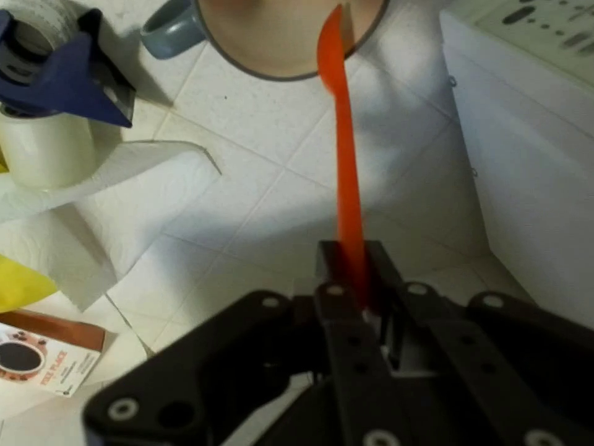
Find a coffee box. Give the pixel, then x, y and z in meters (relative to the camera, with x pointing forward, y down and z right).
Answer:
(34,354), at (0.422, 0.127, -0.254)

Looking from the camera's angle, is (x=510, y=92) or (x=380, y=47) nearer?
(x=510, y=92)

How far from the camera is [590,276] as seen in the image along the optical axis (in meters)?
0.306

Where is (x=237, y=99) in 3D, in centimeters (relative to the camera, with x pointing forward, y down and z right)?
(34.1, -9.3, -4.5)

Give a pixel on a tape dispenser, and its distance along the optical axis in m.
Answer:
(52, 69), 0.243 m

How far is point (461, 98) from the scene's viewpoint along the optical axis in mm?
359

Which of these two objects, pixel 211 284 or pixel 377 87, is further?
pixel 211 284

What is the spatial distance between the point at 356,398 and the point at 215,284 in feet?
1.292

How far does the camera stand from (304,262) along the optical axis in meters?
0.473

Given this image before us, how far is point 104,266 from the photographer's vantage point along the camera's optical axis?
0.384 m

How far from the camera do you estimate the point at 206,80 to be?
0.326 meters

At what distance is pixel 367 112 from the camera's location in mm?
378

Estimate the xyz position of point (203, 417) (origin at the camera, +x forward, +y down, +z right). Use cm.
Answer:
(8.5, 3.7, -1.8)

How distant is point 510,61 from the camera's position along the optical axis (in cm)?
26.3

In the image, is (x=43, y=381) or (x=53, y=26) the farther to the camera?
(x=43, y=381)

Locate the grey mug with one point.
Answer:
(268, 50)

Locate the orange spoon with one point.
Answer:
(346,148)

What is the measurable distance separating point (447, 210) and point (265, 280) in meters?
0.201

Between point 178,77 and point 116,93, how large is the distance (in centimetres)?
5.3

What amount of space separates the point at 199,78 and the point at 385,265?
233mm

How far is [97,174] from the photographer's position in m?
0.308
